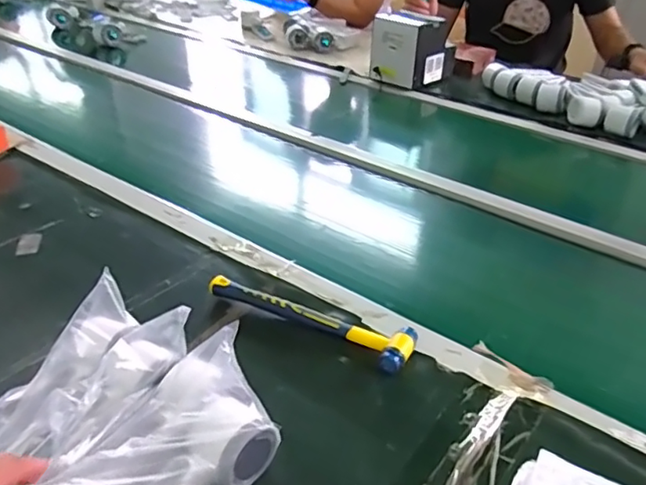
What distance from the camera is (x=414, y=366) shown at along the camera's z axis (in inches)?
22.93

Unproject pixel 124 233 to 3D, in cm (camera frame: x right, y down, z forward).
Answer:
(-26.8, -1.1, 80.9)

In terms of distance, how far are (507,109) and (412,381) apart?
88.6cm

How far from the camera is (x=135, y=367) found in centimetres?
51.5

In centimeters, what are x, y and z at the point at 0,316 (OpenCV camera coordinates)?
(-36.4, 8.4, 68.4)

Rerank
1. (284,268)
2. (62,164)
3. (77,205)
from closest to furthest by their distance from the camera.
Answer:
(284,268)
(77,205)
(62,164)

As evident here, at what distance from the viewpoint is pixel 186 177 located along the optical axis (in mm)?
2173

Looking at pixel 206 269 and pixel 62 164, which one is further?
pixel 62 164

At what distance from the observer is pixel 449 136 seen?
1.757 m

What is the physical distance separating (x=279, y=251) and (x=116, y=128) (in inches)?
53.10

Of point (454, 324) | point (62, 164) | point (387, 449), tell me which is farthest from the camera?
point (62, 164)

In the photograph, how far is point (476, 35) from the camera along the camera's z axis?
1689 mm

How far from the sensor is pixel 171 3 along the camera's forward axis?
191.0 cm

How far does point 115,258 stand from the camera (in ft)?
2.475

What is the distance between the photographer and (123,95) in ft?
6.182

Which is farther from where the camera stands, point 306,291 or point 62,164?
point 62,164

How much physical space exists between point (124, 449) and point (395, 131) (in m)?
1.128

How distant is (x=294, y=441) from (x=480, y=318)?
27.3cm

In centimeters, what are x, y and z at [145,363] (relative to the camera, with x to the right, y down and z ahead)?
(-15.8, 10.9, 52.9)

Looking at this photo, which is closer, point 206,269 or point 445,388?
point 445,388

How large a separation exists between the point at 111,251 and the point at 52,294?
0.089 metres

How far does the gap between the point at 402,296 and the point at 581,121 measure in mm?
672

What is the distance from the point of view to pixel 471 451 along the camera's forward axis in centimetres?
49.5
